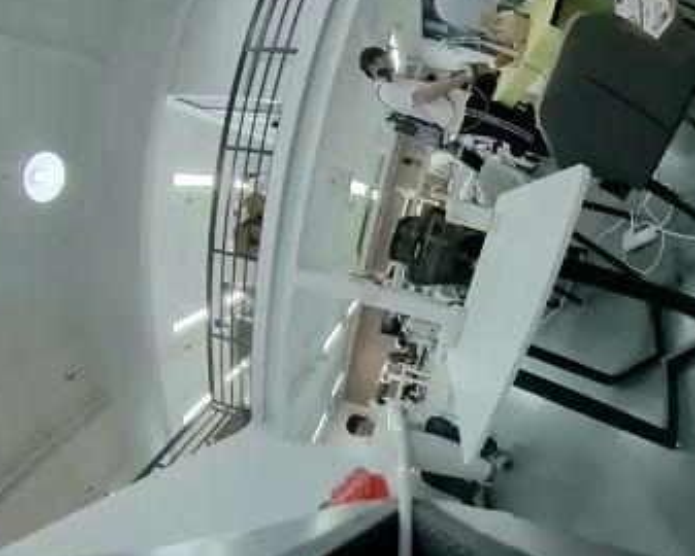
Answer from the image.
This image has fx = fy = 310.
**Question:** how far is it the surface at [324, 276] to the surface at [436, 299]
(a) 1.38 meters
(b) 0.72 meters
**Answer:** a

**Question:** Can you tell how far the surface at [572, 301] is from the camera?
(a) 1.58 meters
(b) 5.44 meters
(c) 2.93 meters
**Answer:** a

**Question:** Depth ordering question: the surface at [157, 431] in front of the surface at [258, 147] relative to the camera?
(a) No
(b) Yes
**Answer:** a

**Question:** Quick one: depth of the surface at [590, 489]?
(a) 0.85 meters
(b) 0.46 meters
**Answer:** a

